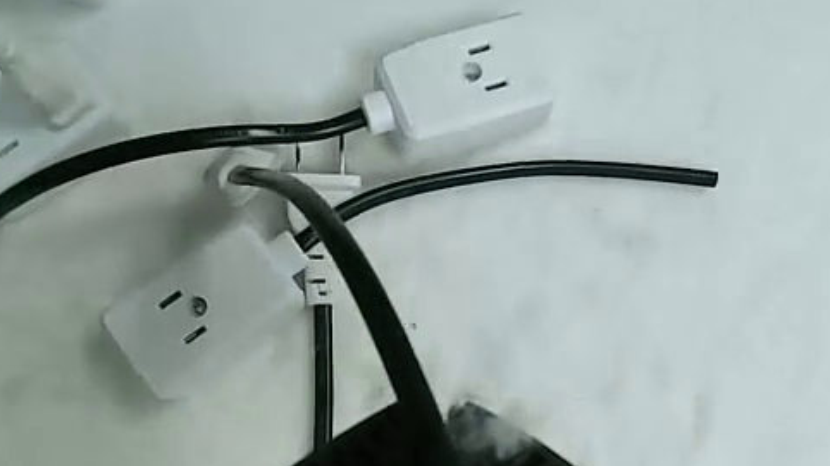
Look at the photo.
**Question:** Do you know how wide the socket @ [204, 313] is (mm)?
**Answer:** About 31 millimeters, judging by the image.

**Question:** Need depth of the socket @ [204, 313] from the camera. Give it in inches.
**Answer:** Maybe 8.4 inches.

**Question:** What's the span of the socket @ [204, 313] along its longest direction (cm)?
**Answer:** 5.4 centimeters or so.

